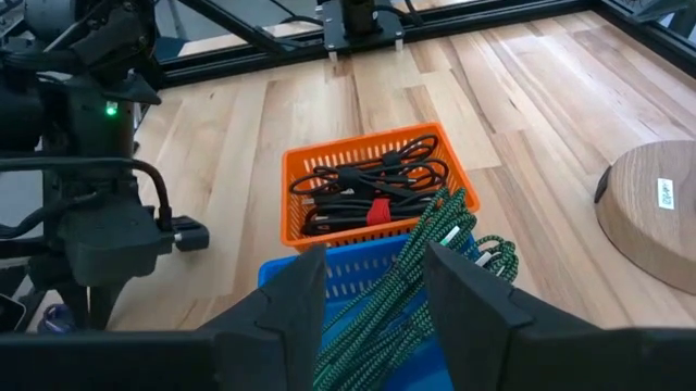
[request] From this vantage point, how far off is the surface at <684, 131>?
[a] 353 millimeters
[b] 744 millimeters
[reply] [a] 353 millimeters
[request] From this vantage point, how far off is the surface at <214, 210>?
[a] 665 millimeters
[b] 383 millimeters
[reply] [b] 383 millimeters
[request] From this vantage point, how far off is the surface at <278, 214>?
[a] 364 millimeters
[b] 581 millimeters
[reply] [a] 364 millimeters
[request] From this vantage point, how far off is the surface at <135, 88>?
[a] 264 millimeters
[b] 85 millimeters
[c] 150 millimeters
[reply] [a] 264 millimeters
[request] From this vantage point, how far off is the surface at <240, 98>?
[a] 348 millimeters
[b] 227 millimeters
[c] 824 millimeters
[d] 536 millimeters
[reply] [d] 536 millimeters
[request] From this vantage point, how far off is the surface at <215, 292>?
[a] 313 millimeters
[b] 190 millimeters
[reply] [a] 313 millimeters
